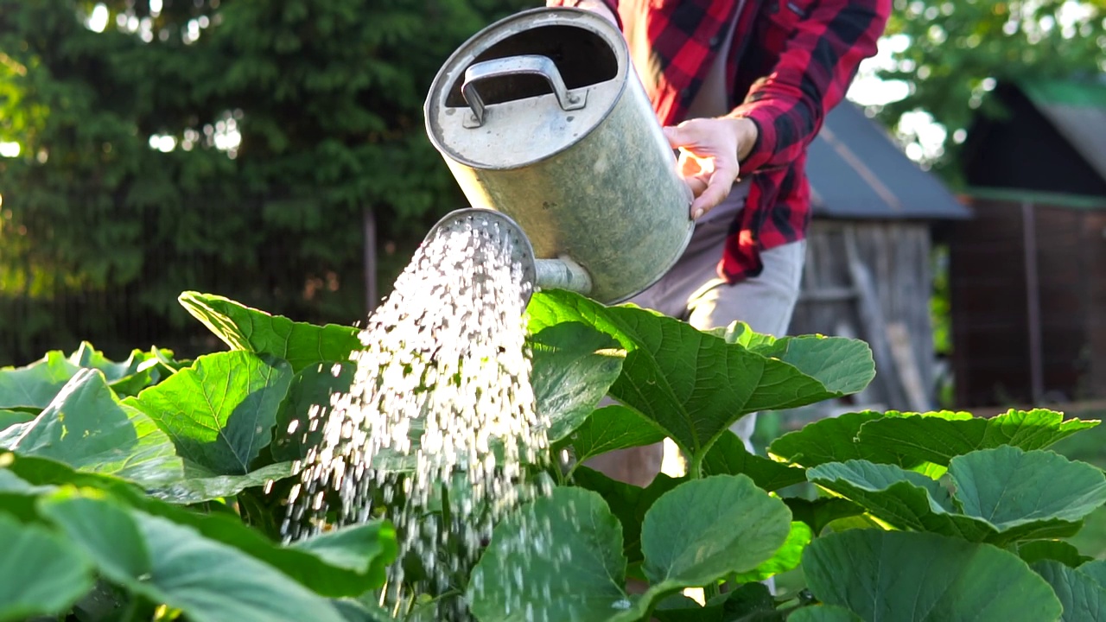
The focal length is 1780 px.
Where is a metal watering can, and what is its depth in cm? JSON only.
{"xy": [562, 152], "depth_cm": 187.0}
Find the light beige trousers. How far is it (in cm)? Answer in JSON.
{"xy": [712, 311], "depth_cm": 251.8}
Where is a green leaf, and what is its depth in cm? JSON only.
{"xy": [707, 370], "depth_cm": 160.2}
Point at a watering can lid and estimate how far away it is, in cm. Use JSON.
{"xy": [530, 113], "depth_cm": 195.4}
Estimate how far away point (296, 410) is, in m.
1.689
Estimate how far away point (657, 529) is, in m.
1.519
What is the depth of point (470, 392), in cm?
165.3
